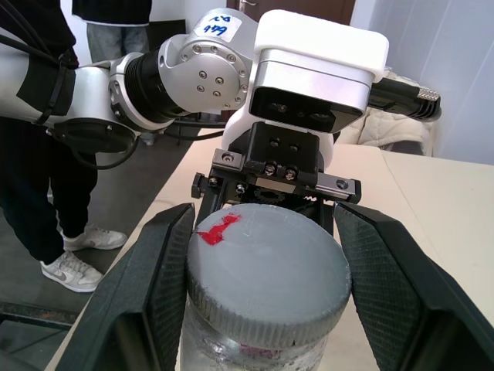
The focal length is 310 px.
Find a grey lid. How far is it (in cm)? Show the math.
Location: (262, 270)
Endpoints: (189, 276), (349, 276)
Apparent size = 349 - 189 = 160 px
True size: about 4.4 cm
Distance = focal length * true size / apparent size = 310 * 4.4 / 160 = 8.5 cm
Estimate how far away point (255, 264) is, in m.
0.08
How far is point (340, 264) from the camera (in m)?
0.09
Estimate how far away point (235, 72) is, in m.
0.21
